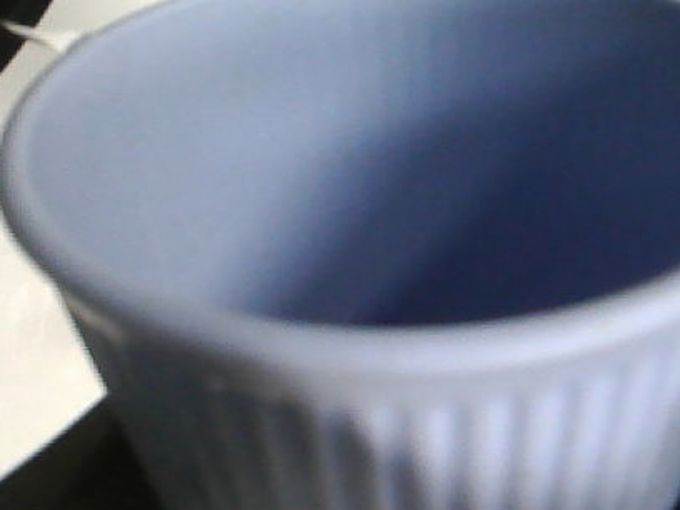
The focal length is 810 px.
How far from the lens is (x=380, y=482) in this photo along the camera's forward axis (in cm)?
6.5

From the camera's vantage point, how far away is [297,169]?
12.5 cm

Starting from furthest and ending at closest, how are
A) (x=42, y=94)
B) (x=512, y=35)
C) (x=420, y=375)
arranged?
(x=512, y=35) > (x=42, y=94) > (x=420, y=375)

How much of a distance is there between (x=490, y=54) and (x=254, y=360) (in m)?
0.08

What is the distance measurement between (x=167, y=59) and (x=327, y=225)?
4.0cm

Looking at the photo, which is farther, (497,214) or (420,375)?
(497,214)

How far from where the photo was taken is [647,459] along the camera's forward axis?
2.86 inches

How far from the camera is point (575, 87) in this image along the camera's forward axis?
112mm

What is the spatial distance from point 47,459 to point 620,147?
0.261 feet

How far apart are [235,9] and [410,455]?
7.0 cm

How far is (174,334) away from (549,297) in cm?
8.2

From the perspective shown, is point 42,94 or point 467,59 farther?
point 467,59

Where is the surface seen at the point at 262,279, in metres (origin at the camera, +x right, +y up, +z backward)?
(-0.012, -0.004, -0.129)

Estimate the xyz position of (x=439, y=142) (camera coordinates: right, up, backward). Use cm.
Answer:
(1.6, 1.8, -12.7)

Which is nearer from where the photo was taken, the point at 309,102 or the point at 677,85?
the point at 677,85

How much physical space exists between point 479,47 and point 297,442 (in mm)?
75

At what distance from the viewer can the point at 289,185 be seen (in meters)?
0.12

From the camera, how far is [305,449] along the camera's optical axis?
0.207 ft

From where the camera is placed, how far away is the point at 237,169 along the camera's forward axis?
0.12 metres

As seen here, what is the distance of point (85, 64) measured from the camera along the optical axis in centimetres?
9.4

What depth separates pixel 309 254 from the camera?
133mm

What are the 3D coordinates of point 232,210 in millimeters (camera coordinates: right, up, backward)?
(-15, 6, -120)

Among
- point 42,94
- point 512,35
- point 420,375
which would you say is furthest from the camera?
point 512,35
